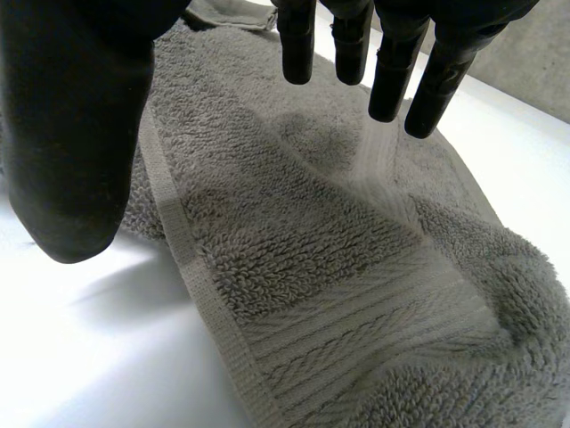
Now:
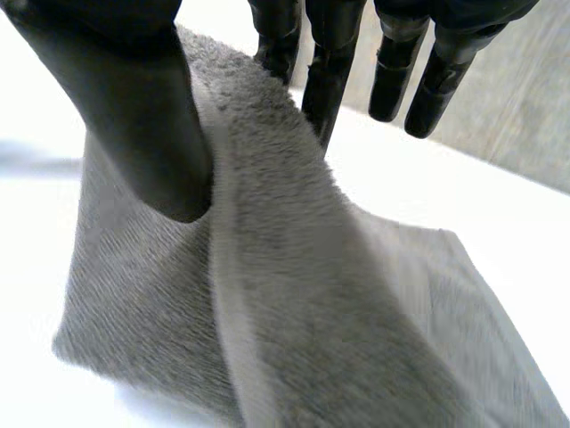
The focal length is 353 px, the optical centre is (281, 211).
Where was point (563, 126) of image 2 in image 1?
[548, 32]
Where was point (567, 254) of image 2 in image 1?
[529, 155]
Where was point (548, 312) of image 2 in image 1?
[504, 198]
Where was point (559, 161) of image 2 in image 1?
[536, 72]
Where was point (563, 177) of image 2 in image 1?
[536, 90]
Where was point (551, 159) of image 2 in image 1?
[529, 69]
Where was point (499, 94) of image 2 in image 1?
out of view
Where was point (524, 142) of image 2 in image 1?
[506, 50]
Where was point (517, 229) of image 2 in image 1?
[487, 130]
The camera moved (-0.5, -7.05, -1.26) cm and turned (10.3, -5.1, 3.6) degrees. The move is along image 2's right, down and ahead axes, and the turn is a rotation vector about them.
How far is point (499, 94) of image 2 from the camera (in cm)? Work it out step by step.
Match in image 1: out of view, so can't triangulate
Depth by eye ~ 62.4 cm
